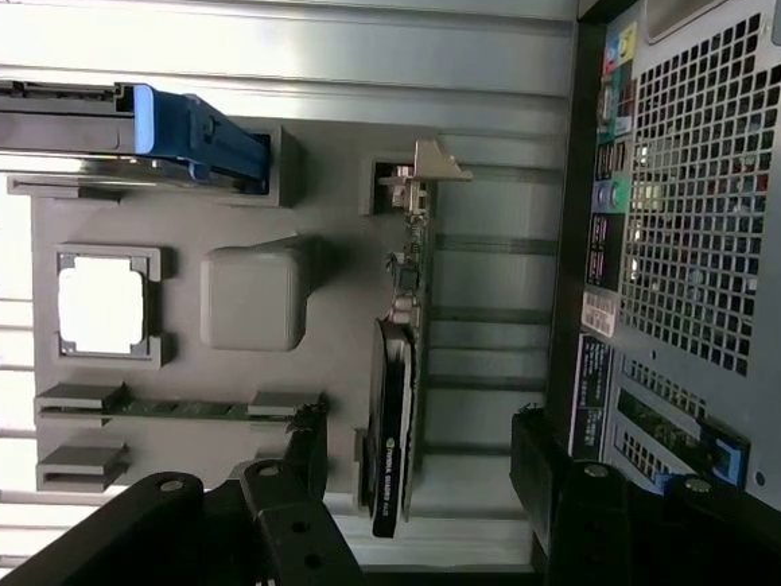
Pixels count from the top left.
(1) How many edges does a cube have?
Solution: Twelve edges
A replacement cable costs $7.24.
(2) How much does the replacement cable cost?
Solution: The replacement cable costs $7.24.
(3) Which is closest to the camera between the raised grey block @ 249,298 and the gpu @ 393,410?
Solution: raised grey block
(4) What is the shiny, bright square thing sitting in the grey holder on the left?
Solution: It looks like a computer processor chip.
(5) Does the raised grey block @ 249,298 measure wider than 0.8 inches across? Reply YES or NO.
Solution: YES
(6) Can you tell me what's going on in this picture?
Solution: Black robot grippers are poised over a grey holder containing computer parts, with an open-looking metal computer case to the right.
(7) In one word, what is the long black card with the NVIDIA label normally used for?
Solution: Graphics
